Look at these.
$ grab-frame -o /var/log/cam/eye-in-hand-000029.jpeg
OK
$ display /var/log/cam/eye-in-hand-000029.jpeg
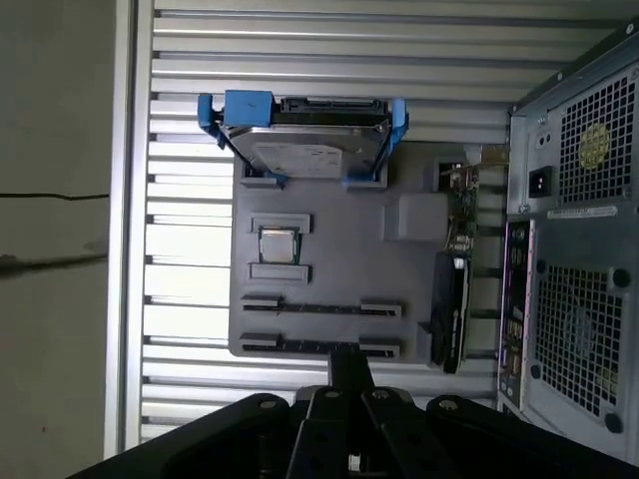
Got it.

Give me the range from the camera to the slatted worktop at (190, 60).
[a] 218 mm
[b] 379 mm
[b]
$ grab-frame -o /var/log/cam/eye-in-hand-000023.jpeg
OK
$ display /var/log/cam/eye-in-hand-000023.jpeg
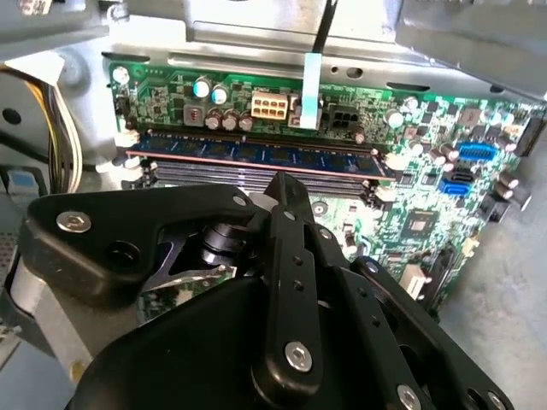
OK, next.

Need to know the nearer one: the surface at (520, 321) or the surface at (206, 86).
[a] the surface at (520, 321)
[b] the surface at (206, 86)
[b]
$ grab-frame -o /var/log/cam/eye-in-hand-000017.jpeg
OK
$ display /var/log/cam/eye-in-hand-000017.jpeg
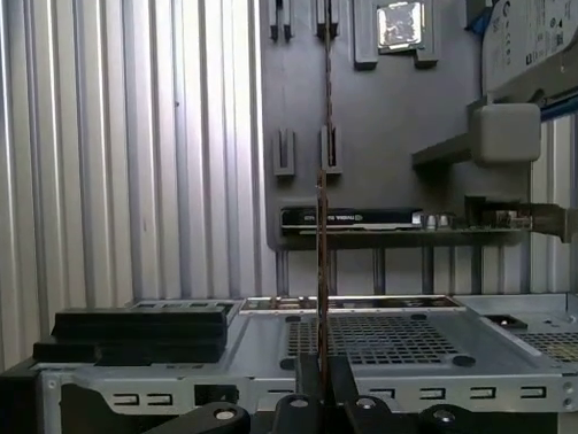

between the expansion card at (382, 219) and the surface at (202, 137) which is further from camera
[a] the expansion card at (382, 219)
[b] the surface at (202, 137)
[b]
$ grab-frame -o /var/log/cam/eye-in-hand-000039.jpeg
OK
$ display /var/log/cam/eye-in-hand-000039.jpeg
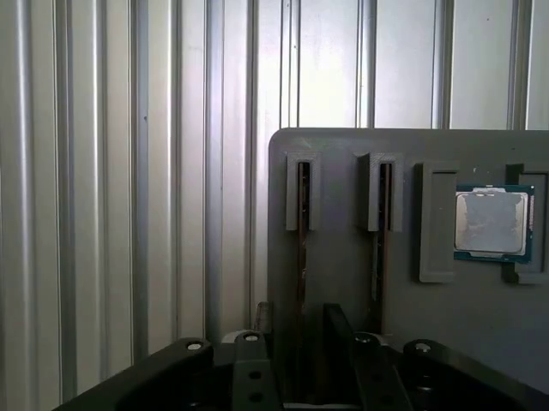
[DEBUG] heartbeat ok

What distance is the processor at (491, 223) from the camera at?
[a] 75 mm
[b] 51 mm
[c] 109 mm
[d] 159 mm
[d]
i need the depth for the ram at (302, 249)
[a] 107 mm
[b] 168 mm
[b]
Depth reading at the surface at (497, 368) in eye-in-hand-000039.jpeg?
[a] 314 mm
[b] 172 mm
[b]
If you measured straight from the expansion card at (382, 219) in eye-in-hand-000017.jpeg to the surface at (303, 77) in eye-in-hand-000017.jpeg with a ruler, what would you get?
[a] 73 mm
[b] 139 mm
[b]
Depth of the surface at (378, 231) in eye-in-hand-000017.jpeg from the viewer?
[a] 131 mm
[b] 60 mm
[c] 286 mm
[c]
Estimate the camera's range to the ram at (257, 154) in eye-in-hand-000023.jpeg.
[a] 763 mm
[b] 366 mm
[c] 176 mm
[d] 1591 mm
[c]
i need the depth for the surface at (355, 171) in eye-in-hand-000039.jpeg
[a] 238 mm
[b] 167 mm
[b]
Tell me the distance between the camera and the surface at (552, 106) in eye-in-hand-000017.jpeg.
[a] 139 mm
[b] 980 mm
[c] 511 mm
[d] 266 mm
[d]
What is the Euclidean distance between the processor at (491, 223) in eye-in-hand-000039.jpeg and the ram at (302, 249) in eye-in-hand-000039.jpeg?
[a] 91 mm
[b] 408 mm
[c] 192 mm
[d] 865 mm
[a]
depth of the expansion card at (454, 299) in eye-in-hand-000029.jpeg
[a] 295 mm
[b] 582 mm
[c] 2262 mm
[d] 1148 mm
[a]
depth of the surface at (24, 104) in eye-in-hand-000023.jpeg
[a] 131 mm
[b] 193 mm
[b]
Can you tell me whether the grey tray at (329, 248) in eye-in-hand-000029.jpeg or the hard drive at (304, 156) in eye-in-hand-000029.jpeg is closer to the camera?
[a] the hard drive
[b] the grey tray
[a]
